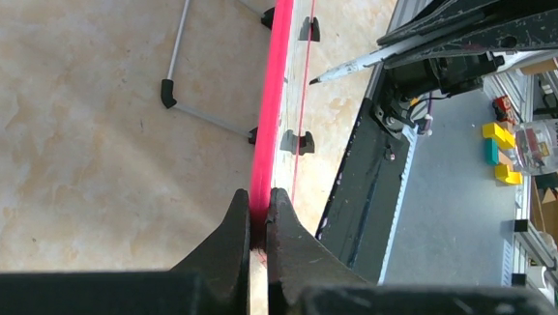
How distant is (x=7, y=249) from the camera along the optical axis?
0.268m

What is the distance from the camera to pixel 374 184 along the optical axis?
570 mm

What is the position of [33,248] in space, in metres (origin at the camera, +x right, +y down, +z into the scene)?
(-0.168, 0.062, 0.278)

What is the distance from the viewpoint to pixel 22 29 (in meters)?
0.296

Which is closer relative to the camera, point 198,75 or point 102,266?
point 102,266

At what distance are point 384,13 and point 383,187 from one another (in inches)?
11.86

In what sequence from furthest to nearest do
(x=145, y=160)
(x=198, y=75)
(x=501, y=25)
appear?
1. (x=198, y=75)
2. (x=145, y=160)
3. (x=501, y=25)

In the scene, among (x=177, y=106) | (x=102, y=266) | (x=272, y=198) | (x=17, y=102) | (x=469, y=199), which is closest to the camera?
(x=272, y=198)

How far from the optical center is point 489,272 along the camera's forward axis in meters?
0.775

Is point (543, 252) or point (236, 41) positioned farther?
point (543, 252)

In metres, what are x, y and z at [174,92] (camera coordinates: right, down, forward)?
(-0.096, -0.060, 0.379)

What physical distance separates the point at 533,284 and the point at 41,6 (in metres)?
0.969

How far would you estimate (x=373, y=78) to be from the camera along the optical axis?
0.622 meters

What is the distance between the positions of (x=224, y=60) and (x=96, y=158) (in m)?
0.172

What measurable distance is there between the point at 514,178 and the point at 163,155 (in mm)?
812

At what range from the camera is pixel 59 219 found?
0.293 metres

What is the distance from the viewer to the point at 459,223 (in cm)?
72.4

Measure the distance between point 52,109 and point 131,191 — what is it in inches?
3.39

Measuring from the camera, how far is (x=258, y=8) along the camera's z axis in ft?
1.563

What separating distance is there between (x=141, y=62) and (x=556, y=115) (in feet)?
3.748

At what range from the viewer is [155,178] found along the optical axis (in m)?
0.351

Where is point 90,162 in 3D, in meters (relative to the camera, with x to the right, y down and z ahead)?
(-0.145, 0.004, 0.315)

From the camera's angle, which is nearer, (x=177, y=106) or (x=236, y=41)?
(x=177, y=106)
